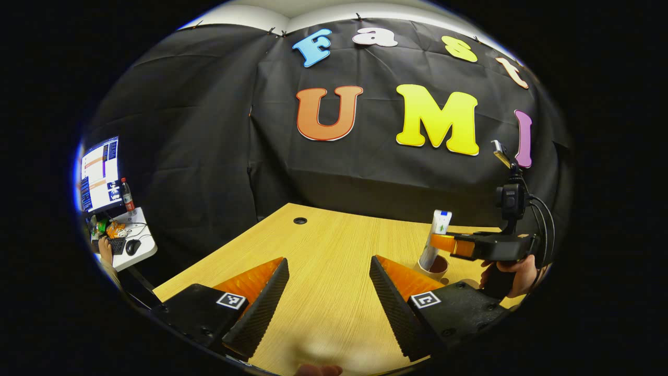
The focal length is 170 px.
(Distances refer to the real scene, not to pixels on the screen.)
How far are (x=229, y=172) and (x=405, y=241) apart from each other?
771 millimetres

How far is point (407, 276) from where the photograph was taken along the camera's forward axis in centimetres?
10.1

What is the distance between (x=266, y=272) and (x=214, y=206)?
2.248 ft

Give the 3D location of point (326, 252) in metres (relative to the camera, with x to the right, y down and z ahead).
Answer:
(-0.016, 0.185, 0.425)

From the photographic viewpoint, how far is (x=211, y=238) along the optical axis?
607mm

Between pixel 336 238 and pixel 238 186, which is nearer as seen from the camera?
pixel 336 238

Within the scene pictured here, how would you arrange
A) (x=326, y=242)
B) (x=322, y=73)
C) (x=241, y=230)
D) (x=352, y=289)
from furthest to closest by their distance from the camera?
(x=241, y=230) → (x=322, y=73) → (x=326, y=242) → (x=352, y=289)

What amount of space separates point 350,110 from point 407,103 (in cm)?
23.4

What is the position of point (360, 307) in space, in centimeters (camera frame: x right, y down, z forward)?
(5.5, 25.6, 25.1)

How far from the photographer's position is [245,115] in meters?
0.625

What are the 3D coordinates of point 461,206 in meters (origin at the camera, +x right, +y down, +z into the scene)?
(0.526, 0.066, 0.530)

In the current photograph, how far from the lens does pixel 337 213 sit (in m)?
0.664

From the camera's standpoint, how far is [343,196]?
67.5 centimetres

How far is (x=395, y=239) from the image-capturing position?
1.605 feet

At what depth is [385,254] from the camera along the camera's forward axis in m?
0.421

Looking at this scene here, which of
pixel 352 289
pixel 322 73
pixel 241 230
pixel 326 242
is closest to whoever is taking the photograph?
pixel 352 289

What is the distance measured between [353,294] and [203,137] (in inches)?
30.44

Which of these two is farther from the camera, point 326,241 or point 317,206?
point 317,206

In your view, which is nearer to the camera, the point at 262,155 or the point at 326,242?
the point at 326,242

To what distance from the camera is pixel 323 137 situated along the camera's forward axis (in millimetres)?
651

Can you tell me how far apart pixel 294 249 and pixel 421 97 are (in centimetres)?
75.5

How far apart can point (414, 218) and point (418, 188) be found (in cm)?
14.3

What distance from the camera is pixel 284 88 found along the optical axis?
2.063 feet
